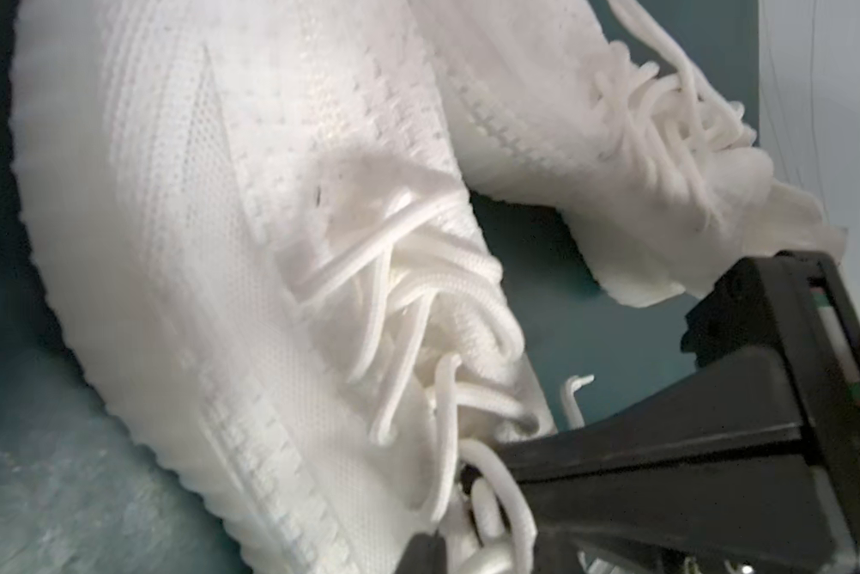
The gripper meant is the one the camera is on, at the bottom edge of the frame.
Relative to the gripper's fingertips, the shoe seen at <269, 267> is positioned 4.5 centimeters to the left, 3.1 centimeters up and 4.0 centimeters forward.
